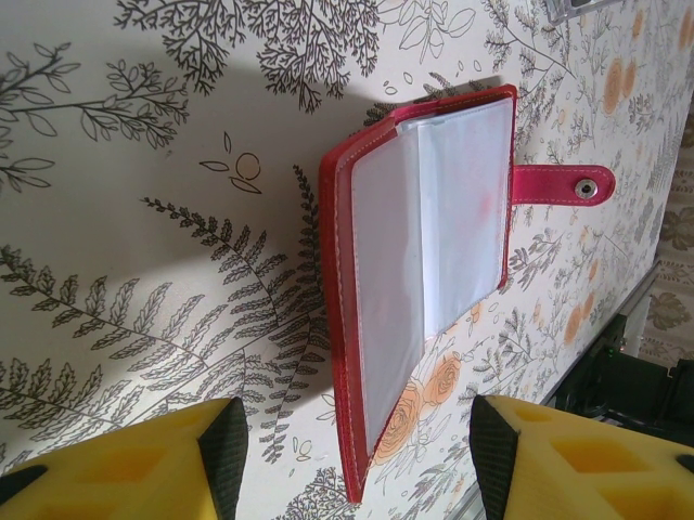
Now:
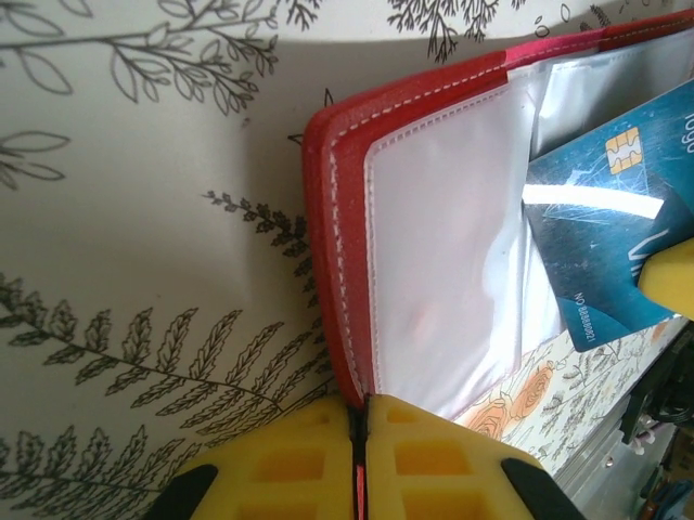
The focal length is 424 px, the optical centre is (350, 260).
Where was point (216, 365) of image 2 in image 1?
[154, 323]
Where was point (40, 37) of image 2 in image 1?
[40, 105]
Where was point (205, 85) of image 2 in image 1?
[140, 130]
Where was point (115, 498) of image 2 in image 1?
[78, 423]
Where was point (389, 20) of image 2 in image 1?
[267, 87]
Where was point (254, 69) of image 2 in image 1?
[173, 120]
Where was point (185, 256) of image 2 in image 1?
[130, 240]
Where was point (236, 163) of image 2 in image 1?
[163, 179]
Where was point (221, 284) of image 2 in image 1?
[156, 262]
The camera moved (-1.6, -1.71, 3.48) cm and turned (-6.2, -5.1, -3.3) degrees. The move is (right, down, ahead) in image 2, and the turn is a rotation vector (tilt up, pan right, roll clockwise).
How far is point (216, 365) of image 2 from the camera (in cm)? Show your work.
In image 1: (154, 323)
Lens distortion: small
With the camera's turn undone = (154, 323) rotated by (6.2, 5.1, 3.3) degrees = (198, 265)
Disparity in y = 265 - 365 = -100 px
Pixels from centre = 265 - 260 = 5 px
Depth = (focal length · move down - pixels from centre · move ahead) / disparity = (424 · (-1.71) - 5 · 3.48) / (-100) = (-725.04 - 17.4) / (-100) = -742.44 / (-100) = 7.4 cm
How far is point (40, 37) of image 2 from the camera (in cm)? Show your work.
In image 1: (40, 105)
Lens distortion: small
With the camera's turn undone = (40, 105) rotated by (6.2, 5.1, 3.3) degrees = (92, 45)
Disparity in x = 92 - 40 = 52 px
Pixels from centre = 92 - 350 = -258 px
Depth = (focal length · move right - pixels from centre · move ahead) / disparity = (424 · (-1.6) - (-258) · 3.48) / 52 = (-678.4 - (-897.84)) / 52 = 219.44 / 52 = 4.2 cm
